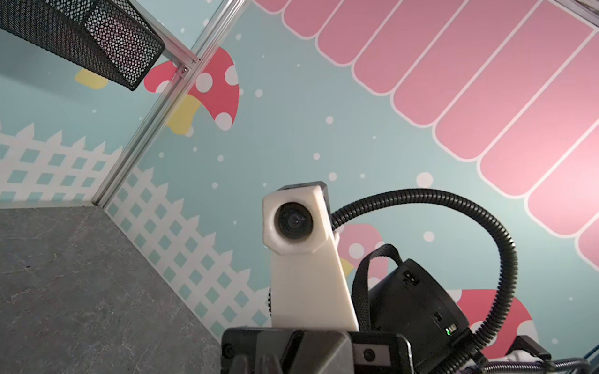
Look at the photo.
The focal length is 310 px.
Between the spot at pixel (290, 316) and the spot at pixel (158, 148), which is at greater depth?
Checking the spot at pixel (290, 316) against the spot at pixel (158, 148), the farther from the camera turns out to be the spot at pixel (158, 148).
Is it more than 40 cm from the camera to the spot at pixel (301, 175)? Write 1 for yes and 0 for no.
1
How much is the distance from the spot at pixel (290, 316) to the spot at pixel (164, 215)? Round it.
The estimated distance from the spot at pixel (164, 215) to the spot at pixel (290, 316) is 69 cm.
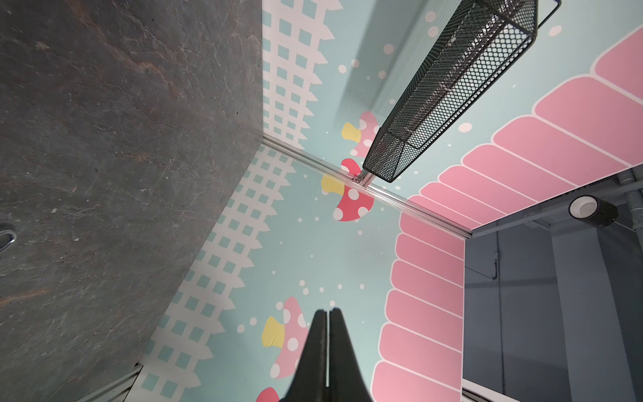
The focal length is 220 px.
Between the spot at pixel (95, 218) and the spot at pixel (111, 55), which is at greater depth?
Checking the spot at pixel (95, 218) against the spot at pixel (111, 55), the farther from the camera turns out to be the spot at pixel (95, 218).
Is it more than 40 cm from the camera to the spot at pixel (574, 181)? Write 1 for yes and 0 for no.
1
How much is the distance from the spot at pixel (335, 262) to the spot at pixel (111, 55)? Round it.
The estimated distance from the spot at pixel (111, 55) to the spot at pixel (335, 262) is 72 cm.
